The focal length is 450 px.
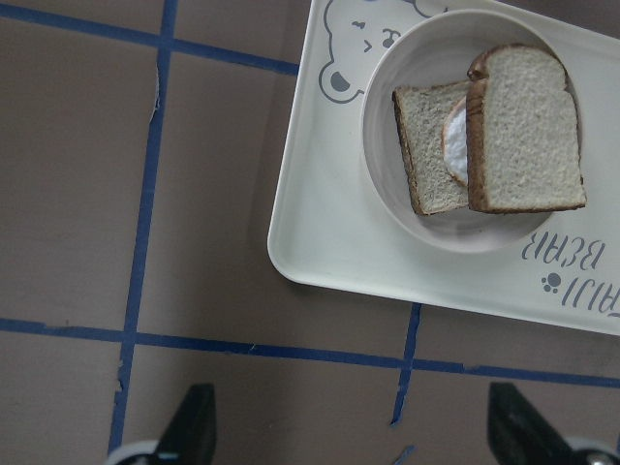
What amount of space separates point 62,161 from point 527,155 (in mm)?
360

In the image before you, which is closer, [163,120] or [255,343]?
[163,120]

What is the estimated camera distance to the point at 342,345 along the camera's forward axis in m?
0.39

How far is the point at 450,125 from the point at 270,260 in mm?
185

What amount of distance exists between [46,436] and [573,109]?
19.59 inches

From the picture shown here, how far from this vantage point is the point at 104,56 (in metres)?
0.34

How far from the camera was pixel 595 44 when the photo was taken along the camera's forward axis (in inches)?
15.59

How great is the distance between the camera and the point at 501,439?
0.14 m

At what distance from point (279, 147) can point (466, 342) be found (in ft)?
0.80

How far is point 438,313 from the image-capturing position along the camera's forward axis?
15.91 inches

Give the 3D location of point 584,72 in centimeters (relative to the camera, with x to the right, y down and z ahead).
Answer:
(24.4, -14.6, 40.1)

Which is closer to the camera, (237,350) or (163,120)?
(163,120)

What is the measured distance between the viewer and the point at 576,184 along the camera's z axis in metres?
0.37

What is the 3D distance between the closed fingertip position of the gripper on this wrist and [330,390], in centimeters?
24.6

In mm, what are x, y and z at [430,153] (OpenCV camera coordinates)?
(97, -67, 371)

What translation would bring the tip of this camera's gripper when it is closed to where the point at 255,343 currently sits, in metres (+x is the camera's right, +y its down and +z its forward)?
(-0.061, 0.035, 0.220)

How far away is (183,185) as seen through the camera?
1.183ft

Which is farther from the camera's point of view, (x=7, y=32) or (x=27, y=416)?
(x=27, y=416)

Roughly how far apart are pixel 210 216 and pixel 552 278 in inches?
12.43

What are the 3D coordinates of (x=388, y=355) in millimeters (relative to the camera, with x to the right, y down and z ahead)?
(68, 107, 399)

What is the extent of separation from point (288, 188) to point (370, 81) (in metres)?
0.11

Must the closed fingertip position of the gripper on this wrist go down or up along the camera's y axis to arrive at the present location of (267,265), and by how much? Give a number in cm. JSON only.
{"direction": "up", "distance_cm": 3.1}

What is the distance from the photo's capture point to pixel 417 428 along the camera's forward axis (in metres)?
0.41

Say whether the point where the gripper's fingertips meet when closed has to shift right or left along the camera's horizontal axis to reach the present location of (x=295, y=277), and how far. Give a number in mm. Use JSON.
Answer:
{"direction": "left", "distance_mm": 26}

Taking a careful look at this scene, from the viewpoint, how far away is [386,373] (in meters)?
0.40
